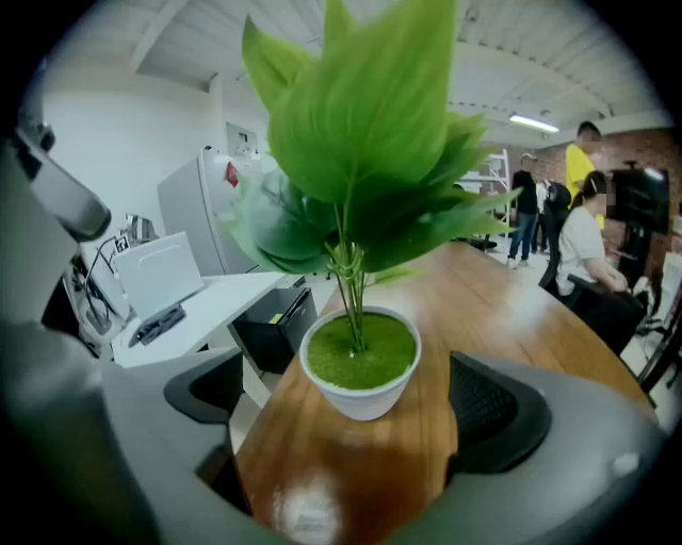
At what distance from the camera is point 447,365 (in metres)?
0.179

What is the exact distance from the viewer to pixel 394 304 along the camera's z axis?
0.331 meters

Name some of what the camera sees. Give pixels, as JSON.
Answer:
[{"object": "small white pot", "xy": [360, 376]}]
